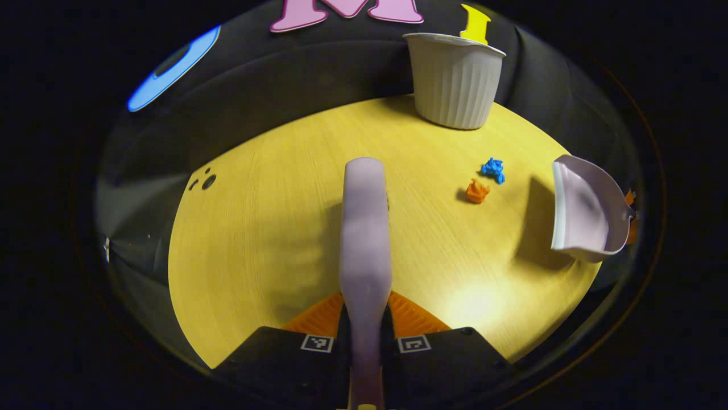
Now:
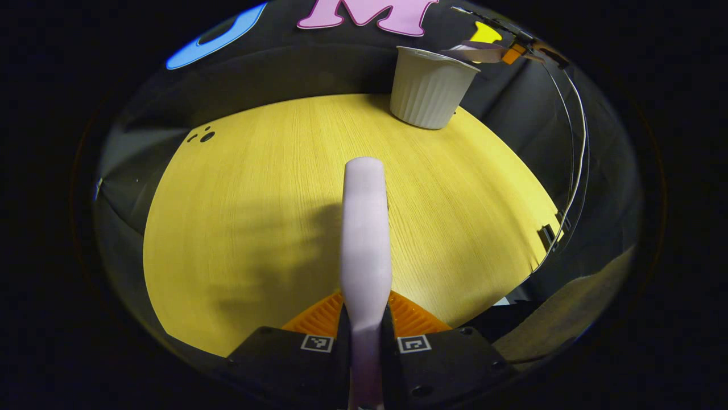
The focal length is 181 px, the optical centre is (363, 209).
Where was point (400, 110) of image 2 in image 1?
[433, 111]
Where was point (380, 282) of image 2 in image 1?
moved
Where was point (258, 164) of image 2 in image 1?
[275, 214]
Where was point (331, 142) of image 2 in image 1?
hidden
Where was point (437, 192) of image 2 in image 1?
[510, 215]
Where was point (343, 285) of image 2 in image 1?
on the gripper
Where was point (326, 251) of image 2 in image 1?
hidden
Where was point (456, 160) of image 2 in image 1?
[512, 166]
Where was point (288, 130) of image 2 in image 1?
[302, 159]
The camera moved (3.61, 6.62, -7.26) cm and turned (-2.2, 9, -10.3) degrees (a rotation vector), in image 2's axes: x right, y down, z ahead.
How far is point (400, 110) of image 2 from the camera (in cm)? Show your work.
In image 1: (433, 111)
Lens distortion: too large to triangulate
Depth by eye ~ 37.9 cm
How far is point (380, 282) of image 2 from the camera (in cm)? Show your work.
In image 1: it moved, so can't triangulate
Depth by eye ~ 10.4 cm
